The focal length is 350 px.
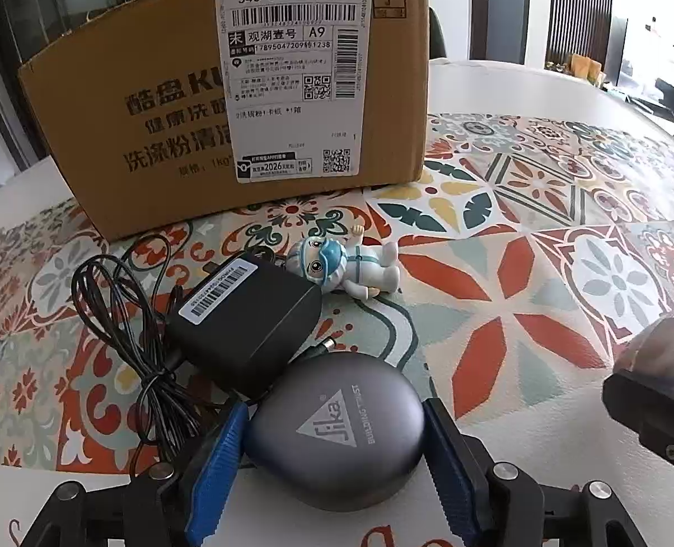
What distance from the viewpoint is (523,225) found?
19.3 centimetres

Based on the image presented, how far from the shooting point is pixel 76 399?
0.437 feet

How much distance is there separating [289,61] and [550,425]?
206 mm

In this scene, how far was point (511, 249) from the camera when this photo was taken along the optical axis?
7.02 inches

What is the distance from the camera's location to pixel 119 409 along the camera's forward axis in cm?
12.9

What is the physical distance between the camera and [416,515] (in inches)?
3.72

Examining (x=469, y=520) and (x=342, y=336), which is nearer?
(x=469, y=520)

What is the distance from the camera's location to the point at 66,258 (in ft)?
0.715

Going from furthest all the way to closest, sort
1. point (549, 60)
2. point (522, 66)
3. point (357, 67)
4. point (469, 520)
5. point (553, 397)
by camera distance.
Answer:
point (549, 60), point (522, 66), point (357, 67), point (553, 397), point (469, 520)

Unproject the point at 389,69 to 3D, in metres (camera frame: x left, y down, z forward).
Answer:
(-0.028, -0.111, 0.162)

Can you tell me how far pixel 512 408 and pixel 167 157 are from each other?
0.219m

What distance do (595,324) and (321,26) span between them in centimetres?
20.3

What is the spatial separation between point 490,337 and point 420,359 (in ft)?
0.114

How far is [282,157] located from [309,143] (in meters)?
0.018

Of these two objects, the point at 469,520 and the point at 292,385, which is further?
the point at 292,385

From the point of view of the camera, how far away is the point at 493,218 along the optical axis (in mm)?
197

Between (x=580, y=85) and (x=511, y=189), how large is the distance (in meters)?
0.573

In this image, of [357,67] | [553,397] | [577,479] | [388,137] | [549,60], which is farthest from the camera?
[549,60]

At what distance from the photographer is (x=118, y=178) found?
0.591 ft

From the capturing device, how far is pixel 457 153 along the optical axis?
0.257 meters

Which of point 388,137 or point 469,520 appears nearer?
point 469,520

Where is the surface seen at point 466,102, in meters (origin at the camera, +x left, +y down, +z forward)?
(-0.150, -0.206, 0.351)

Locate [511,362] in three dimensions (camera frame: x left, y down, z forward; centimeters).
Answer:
(-7.6, 3.6, 13.2)
